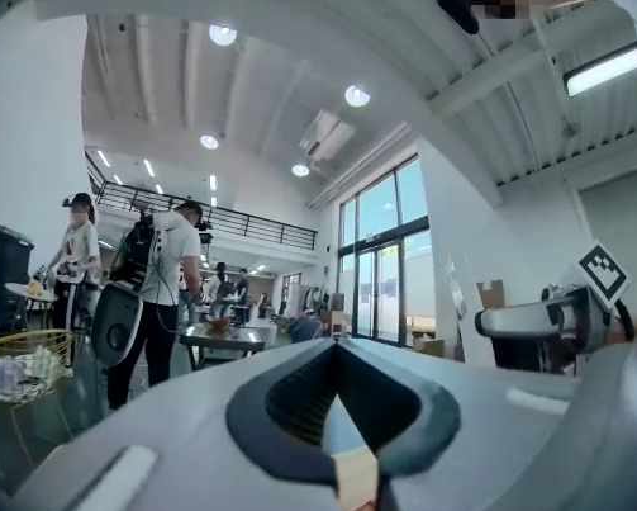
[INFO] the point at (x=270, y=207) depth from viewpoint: 6.40 m
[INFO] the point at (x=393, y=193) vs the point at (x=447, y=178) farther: The point at (x=393, y=193)
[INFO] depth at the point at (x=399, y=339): 3.62 m
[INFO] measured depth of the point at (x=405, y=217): 3.95 m
